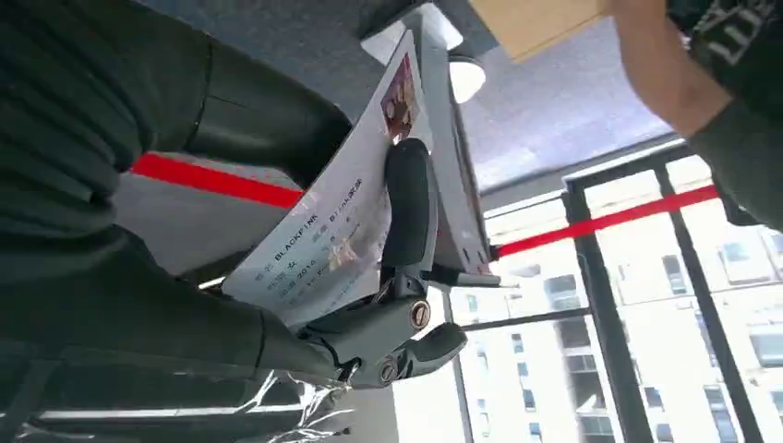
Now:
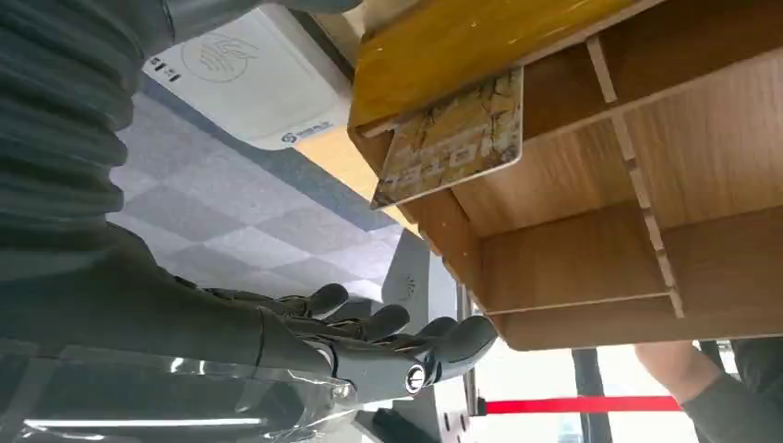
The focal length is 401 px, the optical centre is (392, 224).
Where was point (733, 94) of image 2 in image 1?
out of view
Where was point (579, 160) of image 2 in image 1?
out of view
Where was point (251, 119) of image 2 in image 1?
out of view
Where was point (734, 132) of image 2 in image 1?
out of view
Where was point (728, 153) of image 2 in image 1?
out of view
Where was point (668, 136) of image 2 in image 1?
out of view
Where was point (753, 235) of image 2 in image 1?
out of view
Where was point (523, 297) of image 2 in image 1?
out of view
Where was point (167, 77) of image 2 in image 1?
out of view
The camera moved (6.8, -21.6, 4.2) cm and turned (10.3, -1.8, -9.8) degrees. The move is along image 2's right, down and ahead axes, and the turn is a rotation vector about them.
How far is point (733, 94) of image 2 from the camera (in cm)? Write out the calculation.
In image 1: out of view, so can't triangulate
Estimated depth ~ 16.9 cm
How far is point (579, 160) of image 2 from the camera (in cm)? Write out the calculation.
In image 1: out of view, so can't triangulate
Estimated depth ~ 20.8 cm
